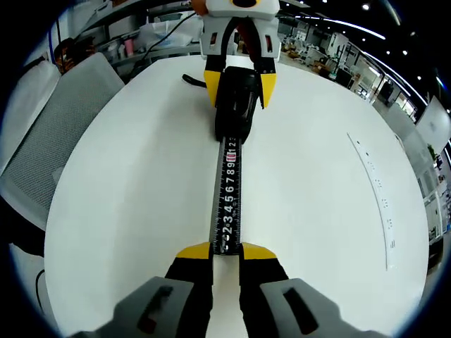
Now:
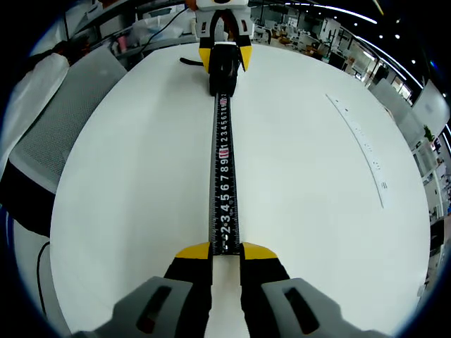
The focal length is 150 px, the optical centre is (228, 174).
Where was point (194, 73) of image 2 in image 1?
[197, 98]
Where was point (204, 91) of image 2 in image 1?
[208, 125]
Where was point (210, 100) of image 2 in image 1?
[214, 145]
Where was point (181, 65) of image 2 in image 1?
[183, 84]
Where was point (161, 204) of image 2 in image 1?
hidden
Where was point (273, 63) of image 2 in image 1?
[286, 87]
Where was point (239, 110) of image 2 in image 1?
[252, 162]
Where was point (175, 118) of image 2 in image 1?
[172, 169]
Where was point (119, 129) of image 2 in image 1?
[106, 172]
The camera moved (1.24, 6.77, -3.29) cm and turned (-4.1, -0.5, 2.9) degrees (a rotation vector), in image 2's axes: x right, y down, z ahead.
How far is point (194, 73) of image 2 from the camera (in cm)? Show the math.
Same point in image 1: (197, 98)
Lens distortion: too large to triangulate
Depth by eye: about 27.7 cm
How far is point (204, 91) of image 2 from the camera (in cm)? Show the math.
Same point in image 1: (208, 125)
Lens distortion: too large to triangulate
Depth by eye: about 23.8 cm
